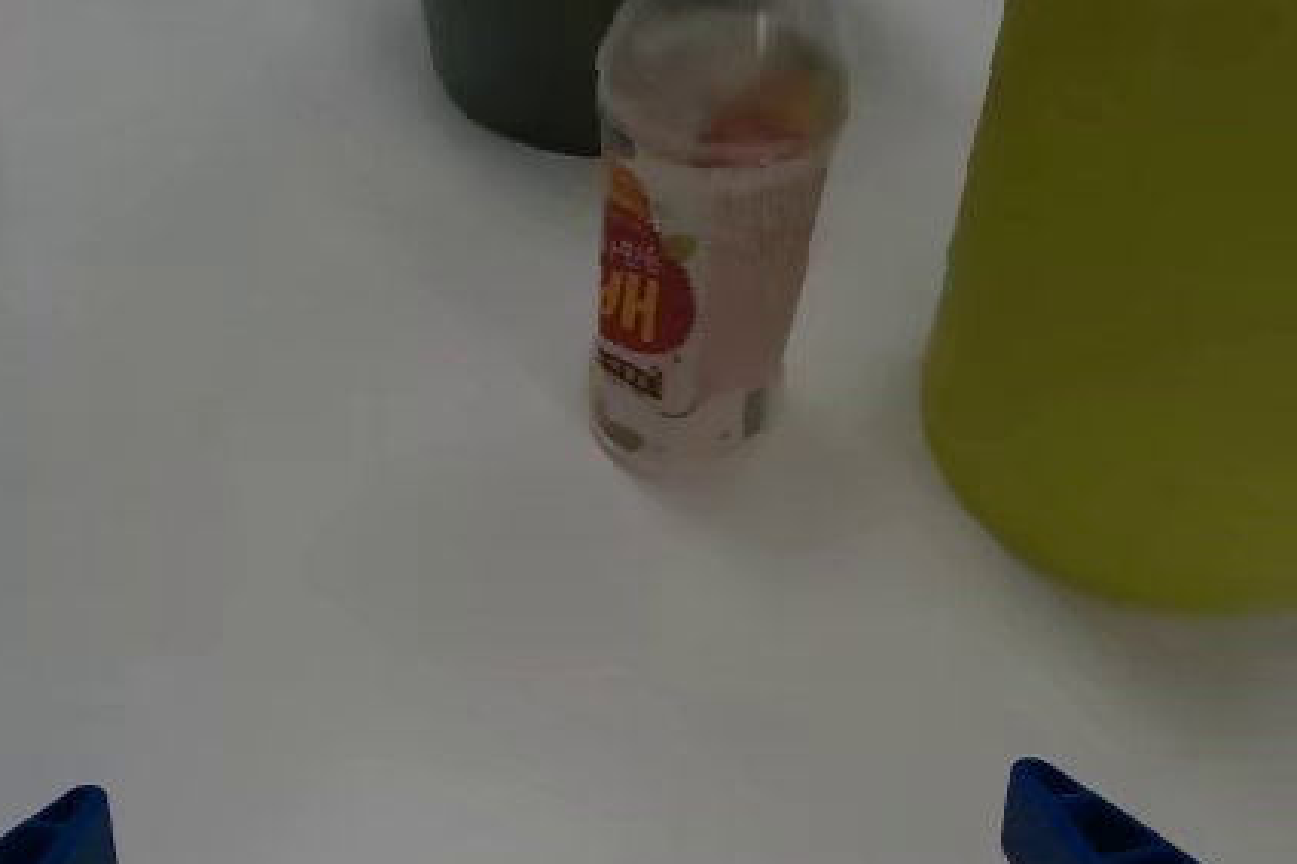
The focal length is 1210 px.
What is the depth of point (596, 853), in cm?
33.4
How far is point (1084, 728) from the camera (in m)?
0.36
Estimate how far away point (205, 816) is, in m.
0.33
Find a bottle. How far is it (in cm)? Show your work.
Pixel: (703, 221)
Endpoints: (603, 134), (832, 140)
Span in the image = √((832 - 603)² + (140 - 134)²) = 229 px
Real span ≈ 5.9 cm
Depth = focal length · real span / span in the image = 1210 · 5.9 / 229 = 31.2 cm
